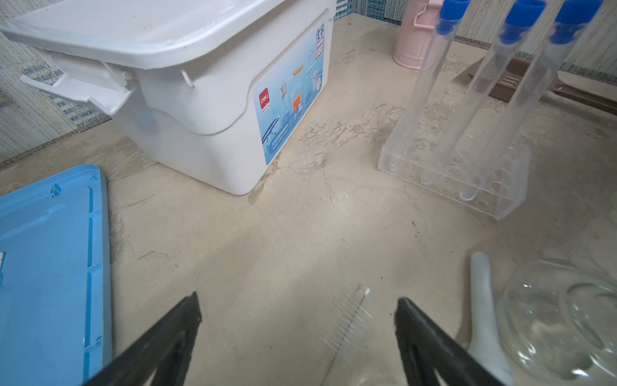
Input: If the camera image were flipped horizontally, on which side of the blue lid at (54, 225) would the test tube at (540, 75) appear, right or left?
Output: left
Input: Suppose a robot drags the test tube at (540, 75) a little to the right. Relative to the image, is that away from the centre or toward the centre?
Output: away from the centre
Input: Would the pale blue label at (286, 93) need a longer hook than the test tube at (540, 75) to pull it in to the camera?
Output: yes
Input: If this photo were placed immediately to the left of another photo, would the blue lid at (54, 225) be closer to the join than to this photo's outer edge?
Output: no
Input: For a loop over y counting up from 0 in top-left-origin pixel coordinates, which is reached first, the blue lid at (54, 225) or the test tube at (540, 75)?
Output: the test tube
